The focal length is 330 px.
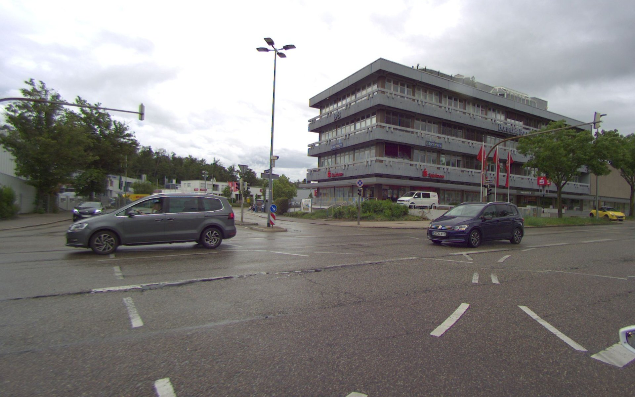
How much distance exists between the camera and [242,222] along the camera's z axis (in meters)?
11.2

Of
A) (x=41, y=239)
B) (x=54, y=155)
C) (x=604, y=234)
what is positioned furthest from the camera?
(x=54, y=155)

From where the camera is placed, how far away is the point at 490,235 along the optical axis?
12.3 m

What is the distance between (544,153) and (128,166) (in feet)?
162

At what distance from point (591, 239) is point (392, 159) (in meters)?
27.2

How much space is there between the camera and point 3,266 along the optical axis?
7007 mm

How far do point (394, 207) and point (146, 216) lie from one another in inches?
947

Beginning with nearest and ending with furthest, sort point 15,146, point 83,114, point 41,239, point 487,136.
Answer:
point 41,239 < point 15,146 < point 83,114 < point 487,136

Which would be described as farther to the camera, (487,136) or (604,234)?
(487,136)

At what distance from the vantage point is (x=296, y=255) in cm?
886

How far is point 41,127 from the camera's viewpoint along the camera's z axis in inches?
1134

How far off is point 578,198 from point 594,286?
74.5 meters

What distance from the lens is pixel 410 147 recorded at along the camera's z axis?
4195cm

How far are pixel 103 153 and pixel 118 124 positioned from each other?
12.8 feet

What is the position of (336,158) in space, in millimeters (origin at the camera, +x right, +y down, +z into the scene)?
(2505, -5926, 48078)

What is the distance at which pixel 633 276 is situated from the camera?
6.72 metres

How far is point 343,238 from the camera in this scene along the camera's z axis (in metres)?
13.2

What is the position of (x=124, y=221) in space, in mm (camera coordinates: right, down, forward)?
(-5618, 565, 9346)

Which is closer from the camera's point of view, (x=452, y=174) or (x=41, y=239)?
(x=41, y=239)

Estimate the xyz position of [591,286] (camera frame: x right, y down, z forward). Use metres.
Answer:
(4.95, 1.50, 5.94)

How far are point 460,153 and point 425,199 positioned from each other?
51.8 feet

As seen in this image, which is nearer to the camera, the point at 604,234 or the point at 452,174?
the point at 604,234

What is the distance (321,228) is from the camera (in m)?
18.5
